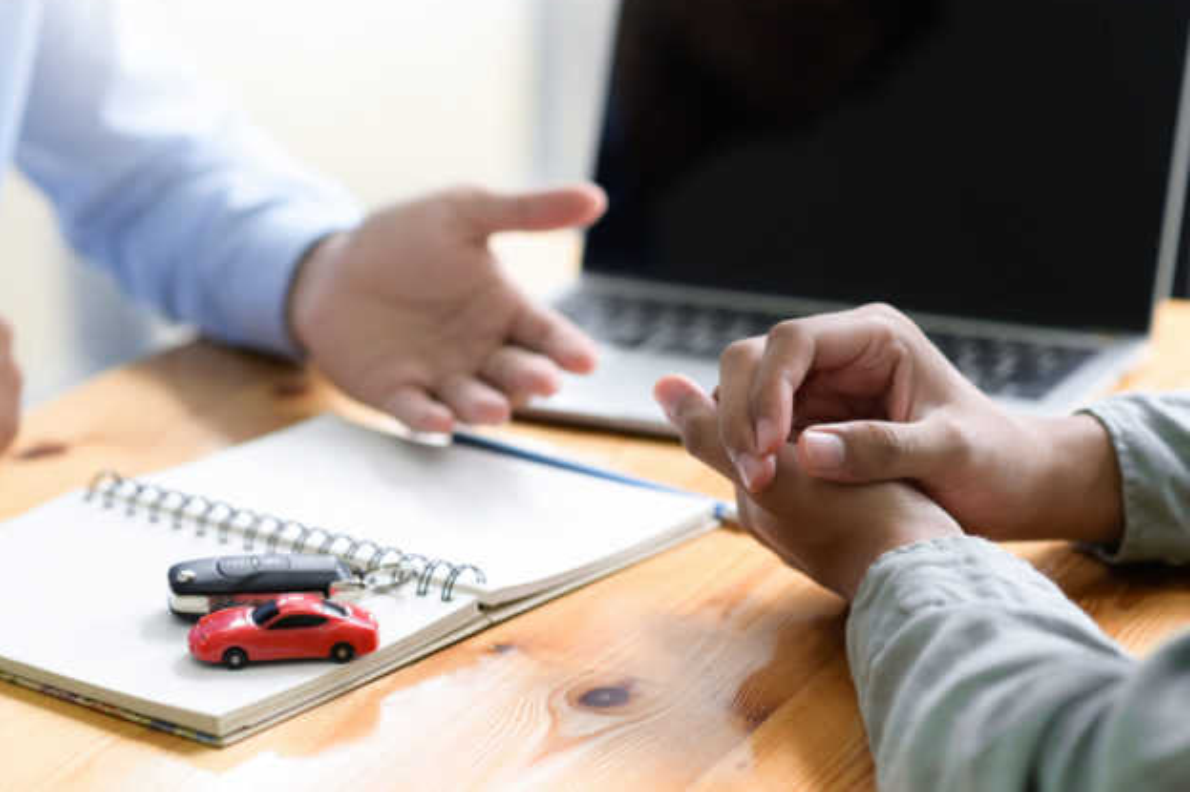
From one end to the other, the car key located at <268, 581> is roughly 9cm.
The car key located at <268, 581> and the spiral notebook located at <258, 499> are 12cm apart.
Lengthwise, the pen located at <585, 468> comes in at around 13cm.
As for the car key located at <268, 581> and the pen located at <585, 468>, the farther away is the pen.
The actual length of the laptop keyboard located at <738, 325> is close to 27cm.
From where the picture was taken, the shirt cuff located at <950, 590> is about 90cm away.
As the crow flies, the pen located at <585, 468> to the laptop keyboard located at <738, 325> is 22cm.
